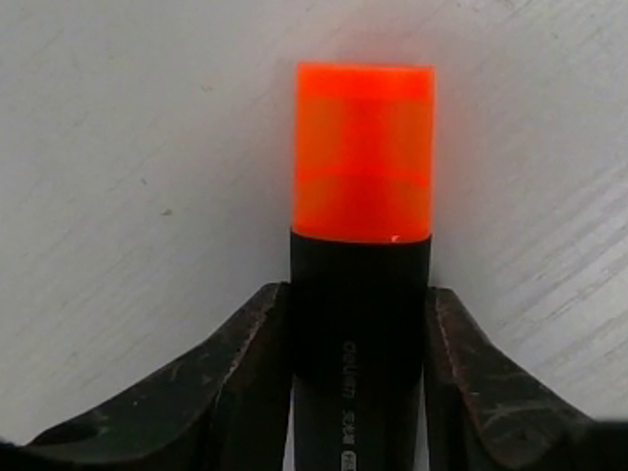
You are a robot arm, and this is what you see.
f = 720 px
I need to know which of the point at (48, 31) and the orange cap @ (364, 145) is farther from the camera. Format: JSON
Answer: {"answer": "point at (48, 31)"}
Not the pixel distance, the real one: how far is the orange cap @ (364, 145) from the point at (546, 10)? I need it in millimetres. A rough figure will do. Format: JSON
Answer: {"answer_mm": 46}
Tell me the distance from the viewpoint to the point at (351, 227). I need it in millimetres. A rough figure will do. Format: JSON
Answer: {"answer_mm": 131}
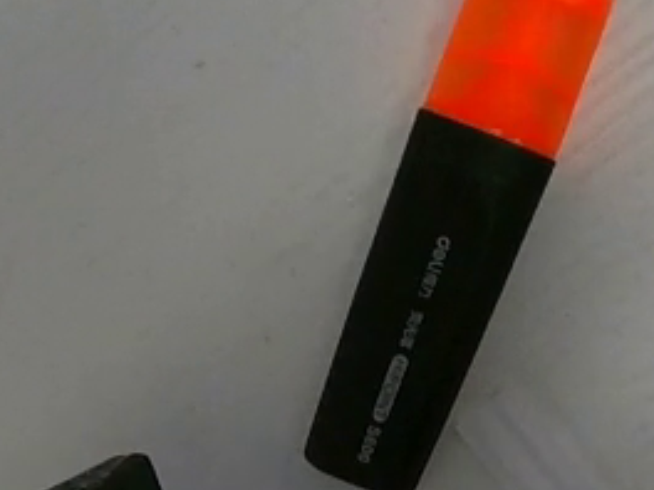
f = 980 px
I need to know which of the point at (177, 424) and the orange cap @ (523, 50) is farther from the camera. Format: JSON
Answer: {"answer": "point at (177, 424)"}
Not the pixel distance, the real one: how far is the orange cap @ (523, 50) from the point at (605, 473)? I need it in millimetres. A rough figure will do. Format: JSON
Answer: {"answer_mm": 85}
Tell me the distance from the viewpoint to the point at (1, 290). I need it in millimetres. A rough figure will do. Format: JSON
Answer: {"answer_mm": 212}
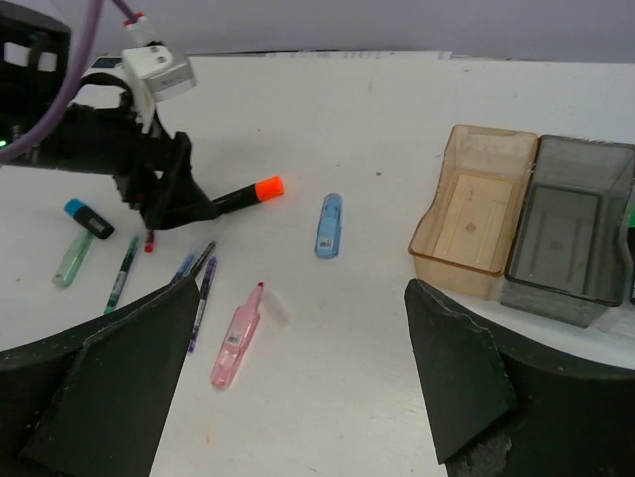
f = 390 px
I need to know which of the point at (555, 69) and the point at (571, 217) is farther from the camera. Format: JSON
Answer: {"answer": "point at (555, 69)"}
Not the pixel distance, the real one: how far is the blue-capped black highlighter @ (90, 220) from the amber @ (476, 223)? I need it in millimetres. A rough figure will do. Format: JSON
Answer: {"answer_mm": 517}
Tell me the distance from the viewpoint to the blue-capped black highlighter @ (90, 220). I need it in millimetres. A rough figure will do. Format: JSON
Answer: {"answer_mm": 556}
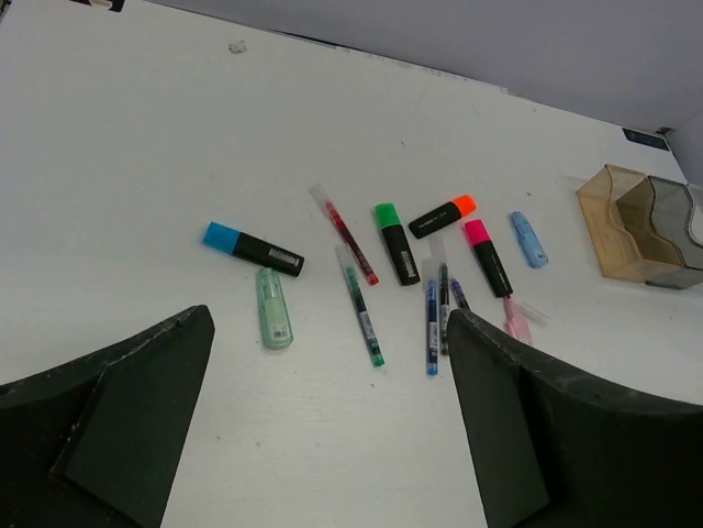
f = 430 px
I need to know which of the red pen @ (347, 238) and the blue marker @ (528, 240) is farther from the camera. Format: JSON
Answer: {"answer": "blue marker"}
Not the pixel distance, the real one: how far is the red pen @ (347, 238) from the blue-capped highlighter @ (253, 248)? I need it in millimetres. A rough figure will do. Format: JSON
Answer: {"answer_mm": 112}
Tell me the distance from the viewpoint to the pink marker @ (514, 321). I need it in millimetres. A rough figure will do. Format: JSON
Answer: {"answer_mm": 518}
